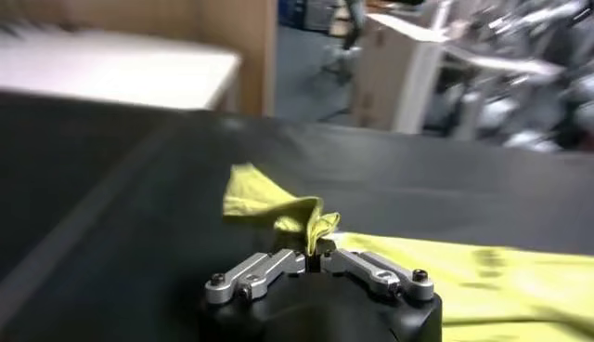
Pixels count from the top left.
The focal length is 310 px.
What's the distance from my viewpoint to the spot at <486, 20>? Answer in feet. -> approx. 8.5 feet
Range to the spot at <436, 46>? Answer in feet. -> approx. 3.7 feet
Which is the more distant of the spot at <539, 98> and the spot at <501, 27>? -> the spot at <539, 98>
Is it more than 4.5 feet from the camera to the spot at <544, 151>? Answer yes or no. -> no
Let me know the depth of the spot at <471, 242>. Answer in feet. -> approx. 1.3 feet
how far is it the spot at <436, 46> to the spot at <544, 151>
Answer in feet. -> approx. 2.1 feet
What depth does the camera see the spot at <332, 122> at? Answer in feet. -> approx. 8.5 feet
